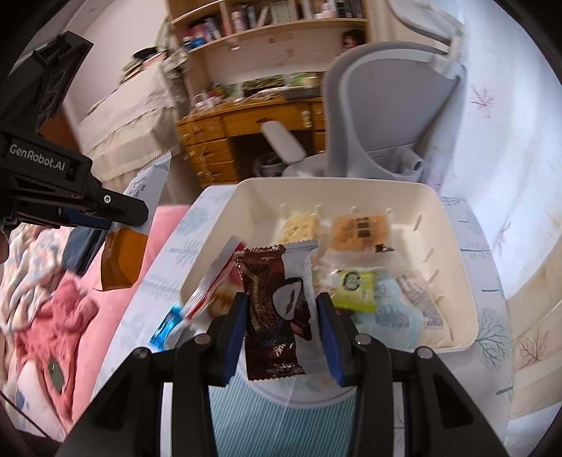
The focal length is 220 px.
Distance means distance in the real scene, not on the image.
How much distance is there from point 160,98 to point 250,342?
158.9 cm

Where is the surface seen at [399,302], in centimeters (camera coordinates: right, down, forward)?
(12.4, 6.5, 19.7)

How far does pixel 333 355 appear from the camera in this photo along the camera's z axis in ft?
0.256

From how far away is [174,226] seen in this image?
0.659 metres

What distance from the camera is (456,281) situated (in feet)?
0.557

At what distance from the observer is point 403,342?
0.145m

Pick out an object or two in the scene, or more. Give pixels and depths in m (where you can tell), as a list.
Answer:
- green pack (355, 285): 0.211 m
- wooden desk (225, 134): 1.104 m
- brown chocolate snack pack (267, 278): 0.118 m
- tree-patterned tablecloth (492, 334)
- tray (457, 253): 0.177 m
- orange cracker pack (362, 229): 0.259 m

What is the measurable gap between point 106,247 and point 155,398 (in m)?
0.125

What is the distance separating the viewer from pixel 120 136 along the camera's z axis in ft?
3.847

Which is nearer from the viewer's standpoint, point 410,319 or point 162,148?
point 410,319

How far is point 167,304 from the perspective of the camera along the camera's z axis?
30.4cm

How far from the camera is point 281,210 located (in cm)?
36.8

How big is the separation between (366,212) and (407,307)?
18.5cm

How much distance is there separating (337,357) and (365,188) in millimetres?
277

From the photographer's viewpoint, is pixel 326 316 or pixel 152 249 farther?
pixel 152 249

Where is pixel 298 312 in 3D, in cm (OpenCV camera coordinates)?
(0.9, 3.8, 11.1)

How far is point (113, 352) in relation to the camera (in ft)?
0.810

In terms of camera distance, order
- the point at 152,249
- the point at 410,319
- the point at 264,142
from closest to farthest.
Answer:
1. the point at 410,319
2. the point at 152,249
3. the point at 264,142
